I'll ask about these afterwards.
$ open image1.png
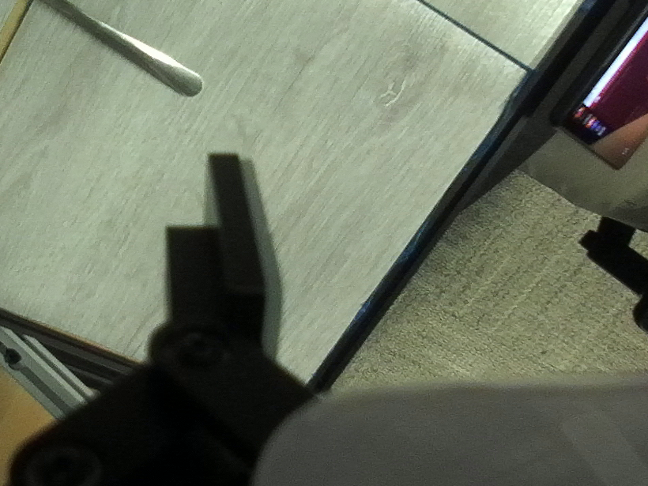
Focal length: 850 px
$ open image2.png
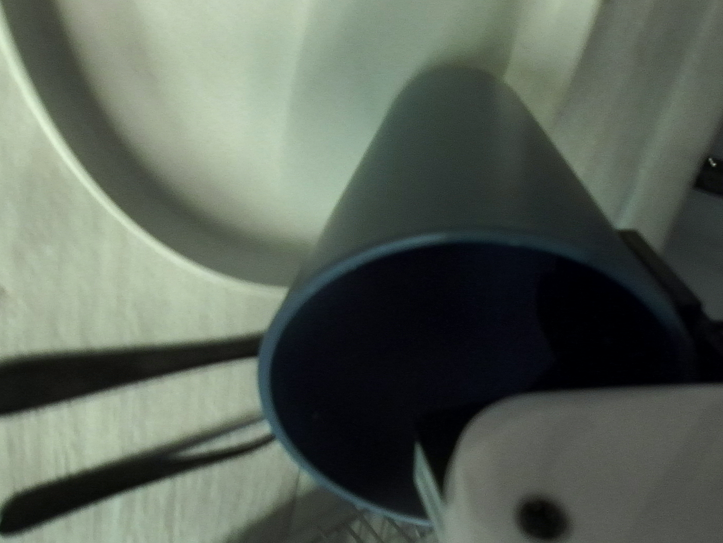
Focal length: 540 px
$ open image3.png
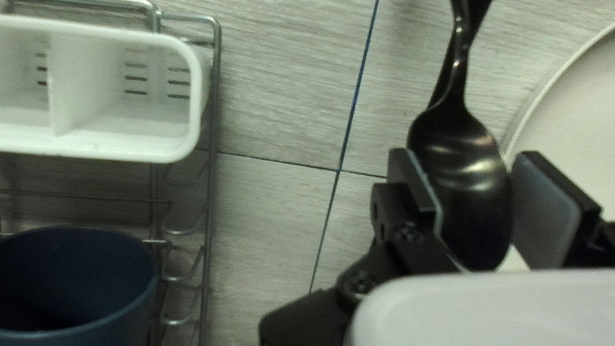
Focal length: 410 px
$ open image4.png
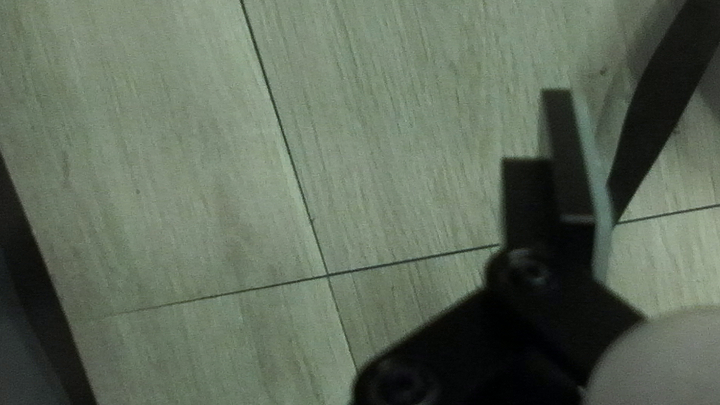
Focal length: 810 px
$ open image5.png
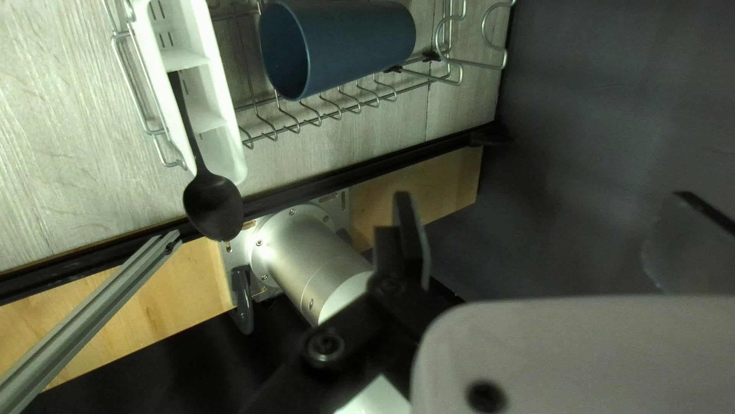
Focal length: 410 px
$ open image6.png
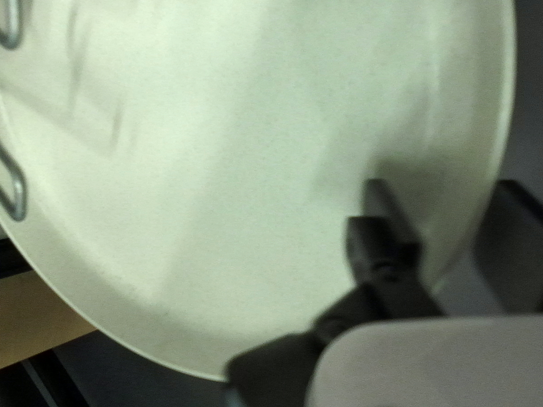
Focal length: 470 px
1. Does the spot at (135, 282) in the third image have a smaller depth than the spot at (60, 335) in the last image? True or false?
true
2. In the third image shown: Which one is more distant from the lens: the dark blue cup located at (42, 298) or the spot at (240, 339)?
spot at (240, 339)
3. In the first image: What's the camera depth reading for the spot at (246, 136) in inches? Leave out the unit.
20.9
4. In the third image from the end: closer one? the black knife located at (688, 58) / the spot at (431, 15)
black knife located at (688, 58)
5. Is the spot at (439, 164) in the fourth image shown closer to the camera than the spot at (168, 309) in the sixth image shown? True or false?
false
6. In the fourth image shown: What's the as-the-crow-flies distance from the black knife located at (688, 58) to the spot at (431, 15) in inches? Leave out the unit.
4.5
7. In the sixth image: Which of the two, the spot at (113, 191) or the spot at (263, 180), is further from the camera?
spot at (113, 191)
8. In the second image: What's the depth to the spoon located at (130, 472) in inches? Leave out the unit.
9.4
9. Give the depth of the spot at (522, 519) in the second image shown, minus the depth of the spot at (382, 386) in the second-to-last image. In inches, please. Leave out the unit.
-9.1
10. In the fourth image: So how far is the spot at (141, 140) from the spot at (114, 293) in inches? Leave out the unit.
3.6
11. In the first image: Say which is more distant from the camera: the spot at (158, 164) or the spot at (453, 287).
spot at (453, 287)
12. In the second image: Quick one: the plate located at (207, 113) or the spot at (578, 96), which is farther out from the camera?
spot at (578, 96)
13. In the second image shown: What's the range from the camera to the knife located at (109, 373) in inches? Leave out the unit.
8.2
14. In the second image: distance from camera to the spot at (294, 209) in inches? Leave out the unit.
8.8
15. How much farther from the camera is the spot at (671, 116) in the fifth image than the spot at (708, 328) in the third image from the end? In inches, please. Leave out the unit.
18.1
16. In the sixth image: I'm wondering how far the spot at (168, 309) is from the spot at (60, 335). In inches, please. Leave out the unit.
10.3
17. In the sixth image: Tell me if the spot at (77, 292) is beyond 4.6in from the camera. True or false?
true
